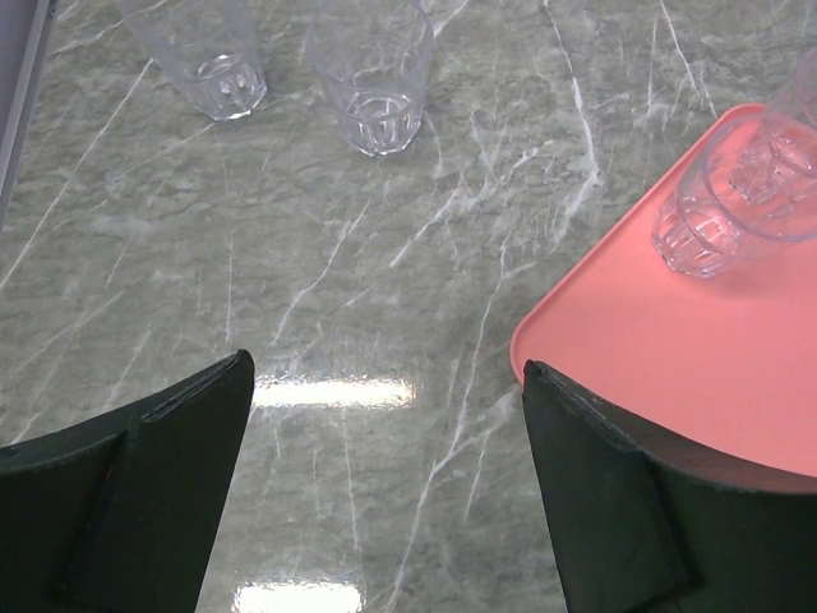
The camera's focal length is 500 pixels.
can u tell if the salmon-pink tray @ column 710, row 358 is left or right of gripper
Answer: right
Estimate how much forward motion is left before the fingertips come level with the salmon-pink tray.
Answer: 0.118 m
